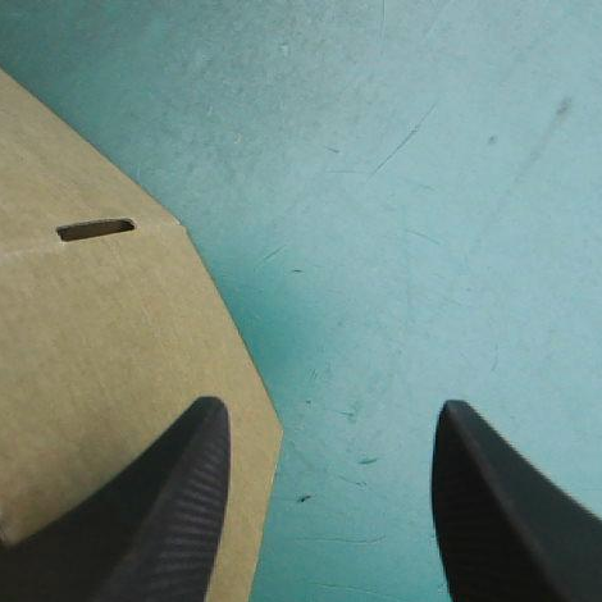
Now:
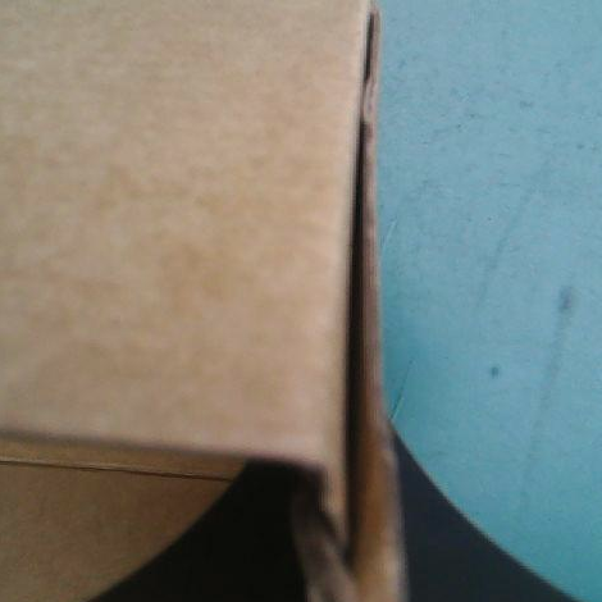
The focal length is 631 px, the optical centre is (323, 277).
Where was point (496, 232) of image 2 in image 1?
[531, 34]
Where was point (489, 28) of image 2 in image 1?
out of view
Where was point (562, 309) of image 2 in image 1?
[558, 113]
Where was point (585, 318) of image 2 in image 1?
[572, 127]
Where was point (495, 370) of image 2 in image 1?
[492, 140]
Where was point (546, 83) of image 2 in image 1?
out of view
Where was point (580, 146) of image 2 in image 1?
out of view
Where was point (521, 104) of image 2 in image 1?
out of view
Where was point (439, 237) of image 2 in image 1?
[488, 19]
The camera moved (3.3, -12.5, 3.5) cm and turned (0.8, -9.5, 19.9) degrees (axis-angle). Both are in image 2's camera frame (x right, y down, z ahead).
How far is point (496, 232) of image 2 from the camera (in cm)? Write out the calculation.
Same point in image 1: (531, 34)
Lens distortion: small
Corrected for the turn = (531, 34) rotated by (-0.8, 9.5, -19.9) degrees = (549, -48)
Parallax in y = -48 - 232 = -280 px
Pixels from centre = -48 - 277 = -325 px
Depth = (focal length * move down - pixels from centre * move ahead) / parallax = (631 * (-12.5) - (-325) * 3.5) / (-280) = (-7887.5 - (-1137.5)) / (-280) = -6750 / (-280) = 24.1 cm
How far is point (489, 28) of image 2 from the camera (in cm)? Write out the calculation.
Same point in image 1: out of view, so can't triangulate
Estimated depth ~ 24.6 cm
